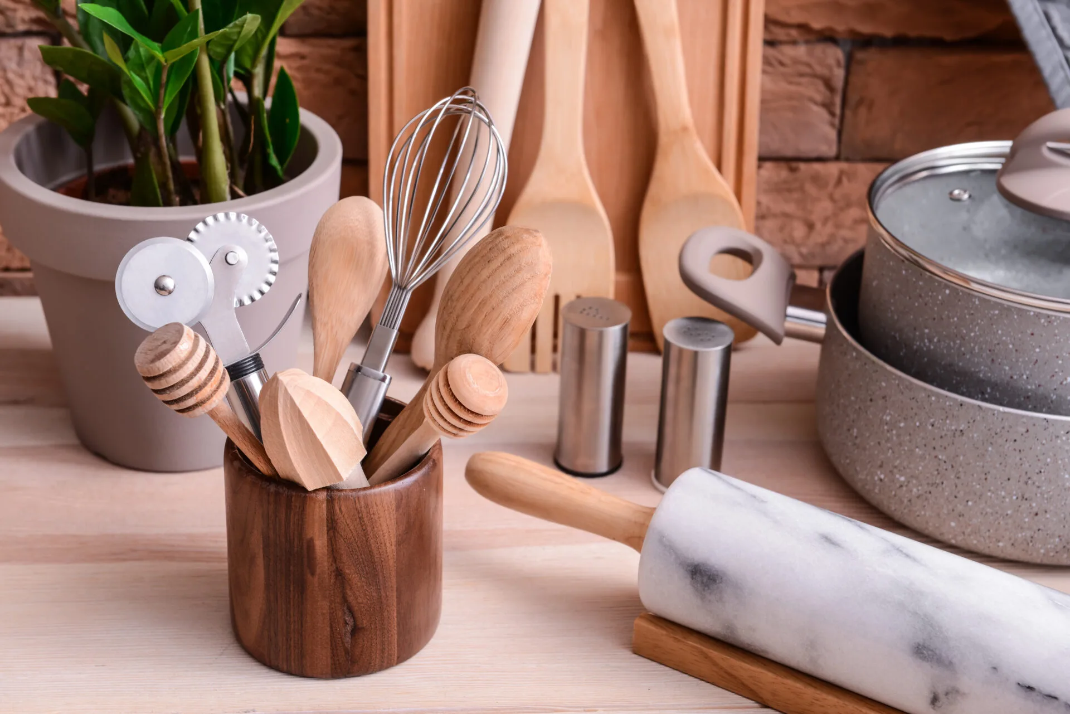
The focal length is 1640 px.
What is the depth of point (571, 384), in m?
0.93
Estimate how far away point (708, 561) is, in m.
0.77
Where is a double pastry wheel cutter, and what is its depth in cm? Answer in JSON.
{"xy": [208, 294], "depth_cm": 70.1}
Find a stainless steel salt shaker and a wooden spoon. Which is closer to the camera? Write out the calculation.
Stainless steel salt shaker: at (592, 385), depth: about 92.1 cm
Wooden spoon: at (480, 314), depth: about 72.0 cm
Depths: 72.0 < 92.1
Closer: wooden spoon
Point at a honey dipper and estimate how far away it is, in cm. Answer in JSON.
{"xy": [195, 384], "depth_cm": 66.8}
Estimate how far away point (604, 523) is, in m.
0.82
